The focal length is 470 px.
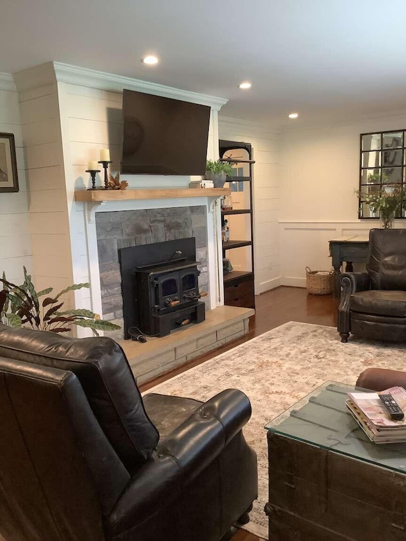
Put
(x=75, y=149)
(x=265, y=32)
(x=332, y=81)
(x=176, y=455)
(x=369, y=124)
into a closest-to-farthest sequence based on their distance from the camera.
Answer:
(x=176, y=455) → (x=265, y=32) → (x=75, y=149) → (x=332, y=81) → (x=369, y=124)

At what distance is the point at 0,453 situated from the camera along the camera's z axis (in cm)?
150

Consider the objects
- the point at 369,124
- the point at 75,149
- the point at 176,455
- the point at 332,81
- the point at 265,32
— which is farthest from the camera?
the point at 369,124

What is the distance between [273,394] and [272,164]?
14.5 feet

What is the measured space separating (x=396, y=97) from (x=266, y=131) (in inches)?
78.3

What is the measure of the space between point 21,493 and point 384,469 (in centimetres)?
122

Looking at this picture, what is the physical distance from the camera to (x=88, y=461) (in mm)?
1283

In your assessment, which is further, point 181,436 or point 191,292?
point 191,292

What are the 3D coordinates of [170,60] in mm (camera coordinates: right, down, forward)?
(-236, -1514, 3359)

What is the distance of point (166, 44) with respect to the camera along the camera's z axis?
3.00m

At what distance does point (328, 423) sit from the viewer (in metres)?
1.93

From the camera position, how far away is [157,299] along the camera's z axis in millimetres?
4039

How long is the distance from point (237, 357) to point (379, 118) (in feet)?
13.2

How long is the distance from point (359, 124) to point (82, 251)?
450cm

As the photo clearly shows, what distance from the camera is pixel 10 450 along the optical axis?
1.45 meters

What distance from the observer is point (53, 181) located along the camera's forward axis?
3.55 metres

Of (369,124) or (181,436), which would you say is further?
(369,124)

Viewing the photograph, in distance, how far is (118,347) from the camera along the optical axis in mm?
1421

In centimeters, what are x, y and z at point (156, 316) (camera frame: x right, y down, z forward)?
(-40, 39, 402)

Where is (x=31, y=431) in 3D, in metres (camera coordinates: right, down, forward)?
(-0.50, 0.47, 1.34)

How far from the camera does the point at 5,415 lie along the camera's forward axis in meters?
1.39

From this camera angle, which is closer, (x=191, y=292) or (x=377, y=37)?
(x=377, y=37)

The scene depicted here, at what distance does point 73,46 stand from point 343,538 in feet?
9.91
